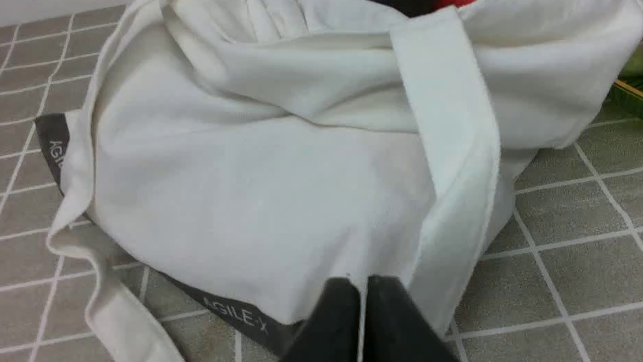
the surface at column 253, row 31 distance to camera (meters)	0.24
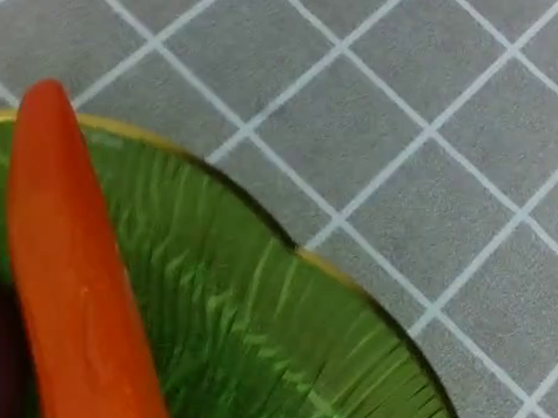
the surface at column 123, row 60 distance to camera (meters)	0.34
